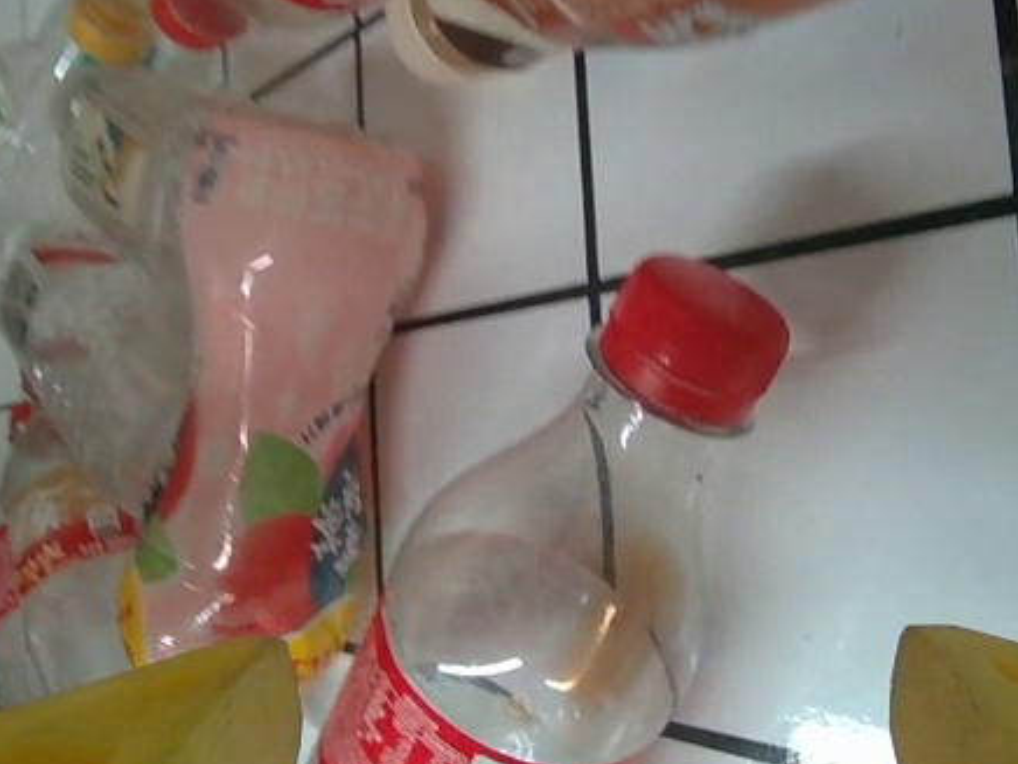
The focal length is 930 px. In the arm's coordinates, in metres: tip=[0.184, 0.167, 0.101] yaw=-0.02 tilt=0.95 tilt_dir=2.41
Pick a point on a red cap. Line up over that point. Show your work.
Red cap: pixel (694, 342)
Spot straight below the gripper: (978, 575)
Offset right in the picture ≈ -0.023 m
Offset up in the picture ≈ 0.040 m
Picture right, in the arm's axes = (cos(yaw), sin(yaw)) = (cos(-0.02), sin(-0.02)) = (1.000, -0.020)
Picture up, in the arm's axes = (-sin(yaw), cos(yaw)) = (0.020, 1.000)
Move = offset right × picture right + offset up × picture up = -0.023 × (1.000, -0.020) + 0.040 × (0.020, 1.000) = (-0.022, 0.040) m
Target = tip + move = (0.184, 0.167) + (-0.022, 0.040) = (0.162, 0.207) m
Distance to move = √((-0.022)² + 0.040²) = 0.046 m
Lined up to begin with (within 0.02 m)? 0.046 ≥ 0.02, so no
